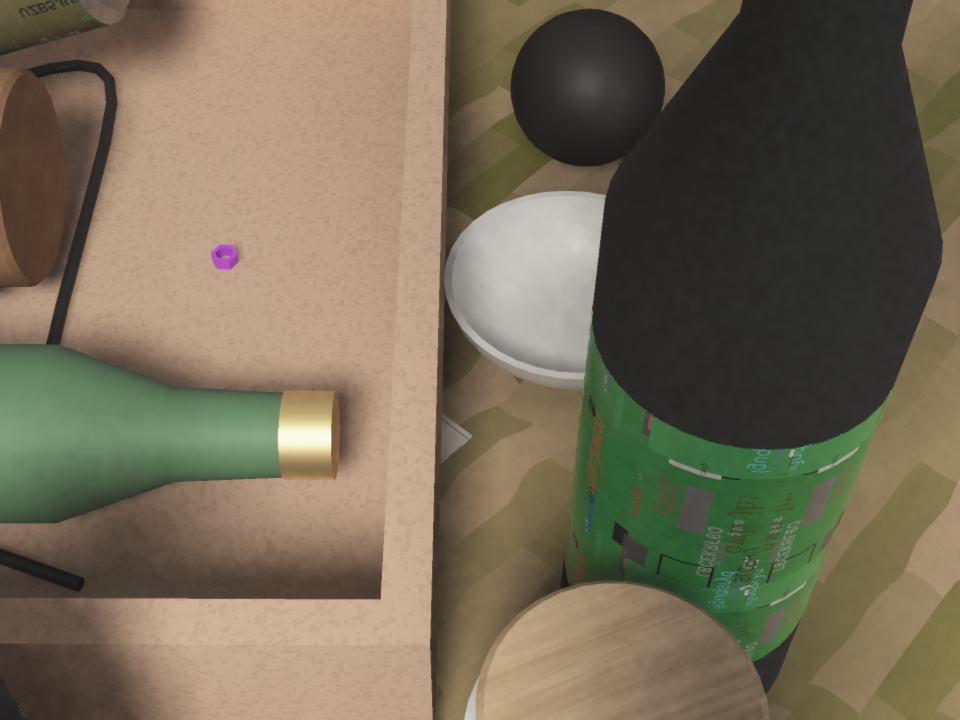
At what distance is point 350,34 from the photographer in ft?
2.109

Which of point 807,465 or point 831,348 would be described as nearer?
point 831,348

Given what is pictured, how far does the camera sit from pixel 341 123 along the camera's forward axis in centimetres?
60.0

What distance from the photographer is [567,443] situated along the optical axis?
48.9 centimetres

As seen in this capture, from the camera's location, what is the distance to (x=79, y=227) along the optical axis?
1.795ft

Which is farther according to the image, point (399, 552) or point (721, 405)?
point (399, 552)

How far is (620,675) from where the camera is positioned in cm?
31.3

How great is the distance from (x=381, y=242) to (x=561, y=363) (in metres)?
0.098

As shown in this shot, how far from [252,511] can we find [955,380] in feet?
0.892

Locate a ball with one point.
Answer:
(587, 87)

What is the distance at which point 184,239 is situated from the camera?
551mm

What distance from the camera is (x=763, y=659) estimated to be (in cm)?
39.2

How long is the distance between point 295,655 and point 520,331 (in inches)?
7.81

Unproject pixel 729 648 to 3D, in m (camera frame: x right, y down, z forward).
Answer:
(0.060, 0.070, 0.318)

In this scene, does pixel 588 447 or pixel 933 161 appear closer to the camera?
pixel 588 447

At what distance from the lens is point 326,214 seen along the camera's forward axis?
0.561 metres

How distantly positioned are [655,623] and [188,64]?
0.409 m

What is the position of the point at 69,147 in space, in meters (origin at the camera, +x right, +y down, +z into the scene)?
(-0.183, -0.095, 0.587)
